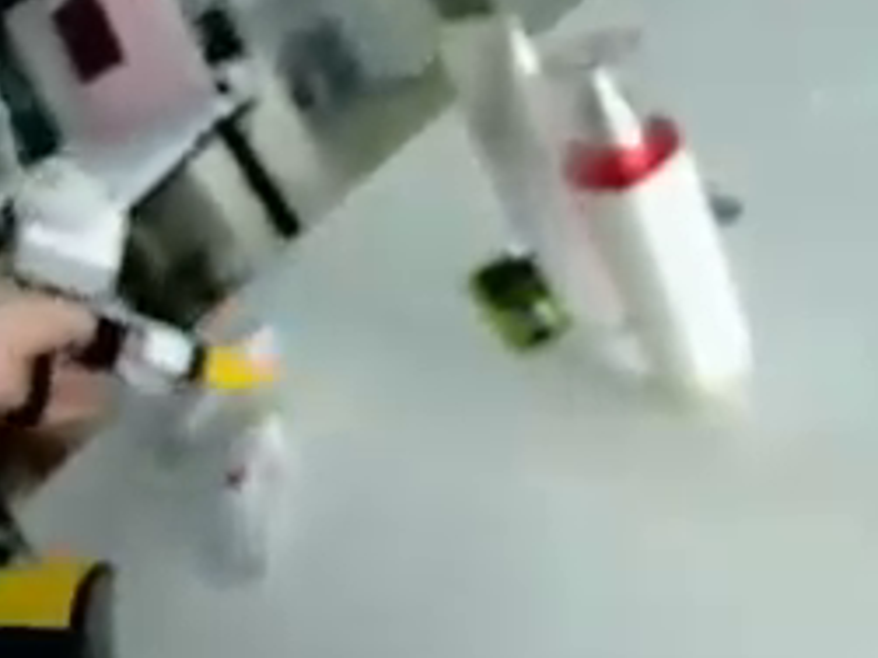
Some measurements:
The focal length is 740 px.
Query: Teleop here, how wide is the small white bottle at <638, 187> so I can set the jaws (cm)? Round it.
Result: 5
